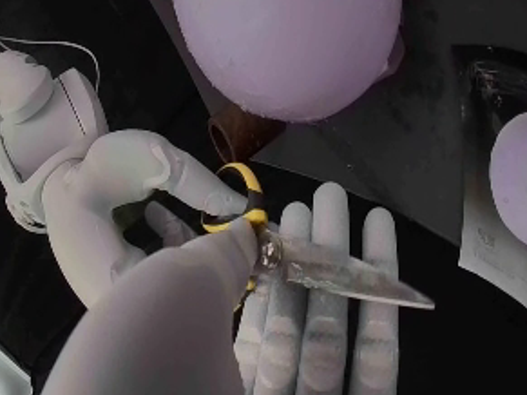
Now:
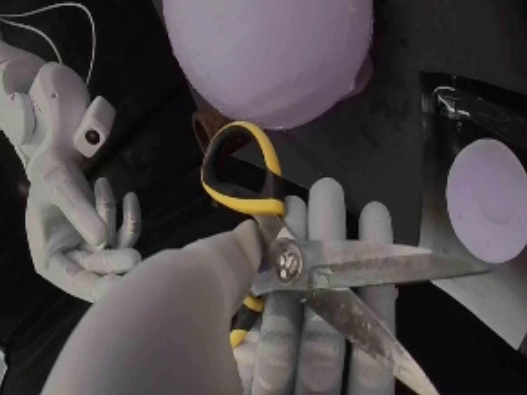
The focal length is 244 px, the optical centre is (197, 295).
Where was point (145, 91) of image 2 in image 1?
[157, 104]
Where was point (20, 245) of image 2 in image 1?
[44, 266]
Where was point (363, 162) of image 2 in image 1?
[396, 149]
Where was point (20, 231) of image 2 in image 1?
[44, 251]
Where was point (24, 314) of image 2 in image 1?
[49, 335]
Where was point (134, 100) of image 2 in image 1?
[146, 114]
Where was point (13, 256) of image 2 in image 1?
[35, 279]
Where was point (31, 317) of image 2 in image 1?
[56, 338]
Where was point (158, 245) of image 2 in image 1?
hidden
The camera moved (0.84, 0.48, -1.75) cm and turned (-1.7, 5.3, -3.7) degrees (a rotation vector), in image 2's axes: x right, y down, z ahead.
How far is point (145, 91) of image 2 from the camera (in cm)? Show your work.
Match in image 1: (157, 104)
Lens distortion: too large to triangulate
Depth ≈ 100.7 cm
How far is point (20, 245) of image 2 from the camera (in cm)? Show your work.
Match in image 1: (44, 266)
Lens distortion: too large to triangulate
Depth ≈ 111.5 cm
